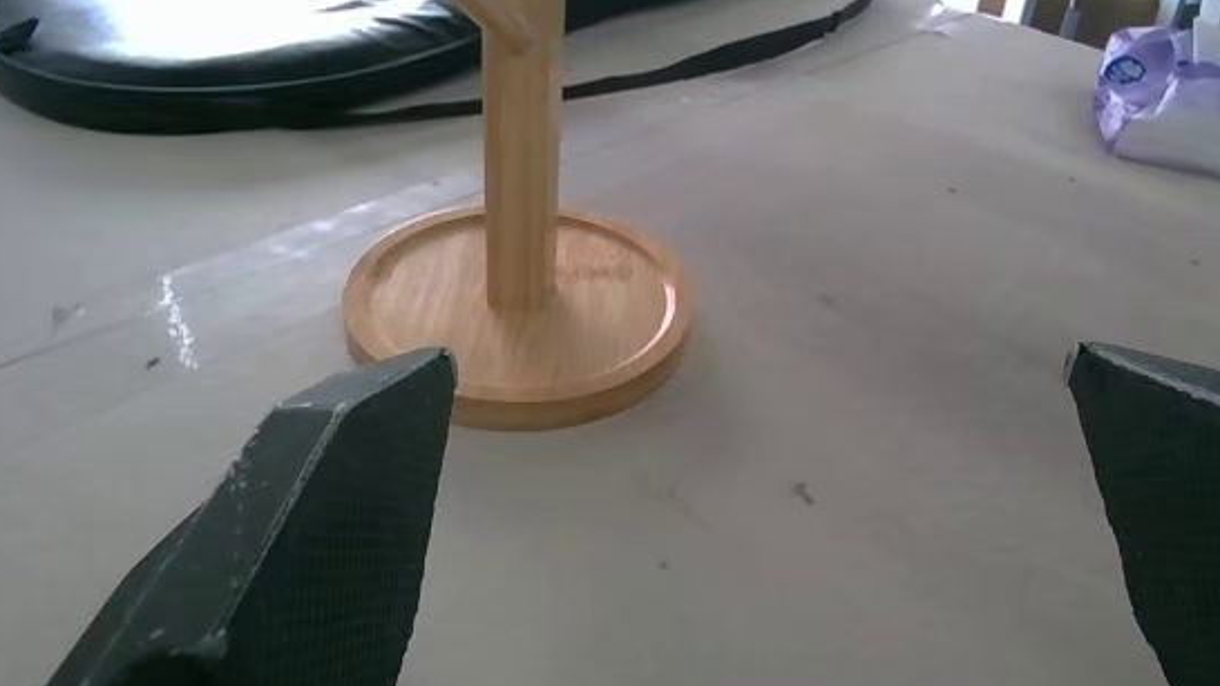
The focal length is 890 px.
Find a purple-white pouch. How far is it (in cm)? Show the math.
Position in the image: (1178, 108)
Edge pixels: (1184, 169), (1216, 27)
Size in the image = √((1216 - 1184)² + (169 - 27)²) = 146 px
Physical size ≈ 7.8 cm
Depth = focal length · physical size / size in the image = 890 · 7.8 / 146 = 47.5 cm
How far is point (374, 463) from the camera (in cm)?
7.8
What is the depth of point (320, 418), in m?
0.073
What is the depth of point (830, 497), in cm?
25.7
